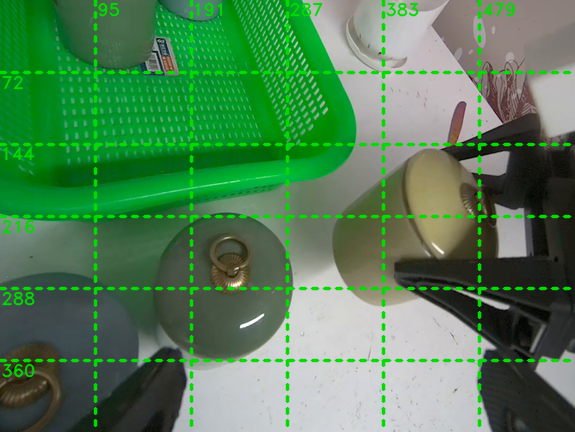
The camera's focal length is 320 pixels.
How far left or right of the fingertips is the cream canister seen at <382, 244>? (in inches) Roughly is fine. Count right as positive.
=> 1
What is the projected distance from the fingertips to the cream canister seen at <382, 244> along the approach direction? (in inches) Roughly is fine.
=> 4
